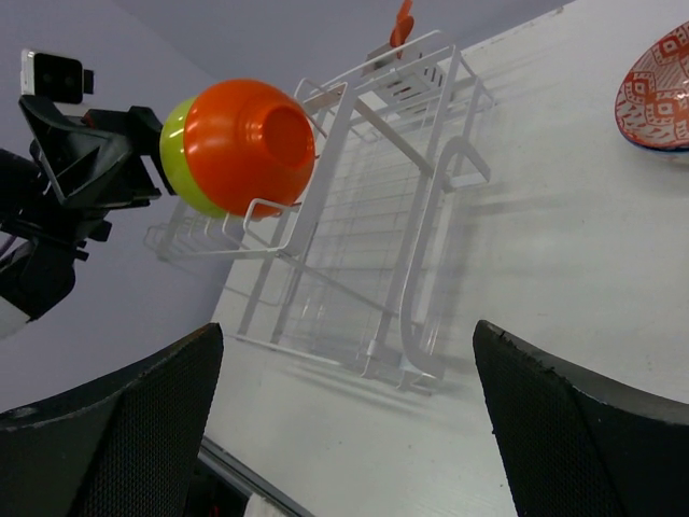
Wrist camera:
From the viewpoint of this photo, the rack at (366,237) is 25.5 inches away.
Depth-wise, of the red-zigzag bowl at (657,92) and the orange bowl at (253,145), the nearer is the orange bowl.
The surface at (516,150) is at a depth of 20.0 inches.
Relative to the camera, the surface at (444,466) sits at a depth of 16.3 inches.
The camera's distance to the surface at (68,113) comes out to 14.7 inches.
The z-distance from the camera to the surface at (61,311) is 30.2 inches.
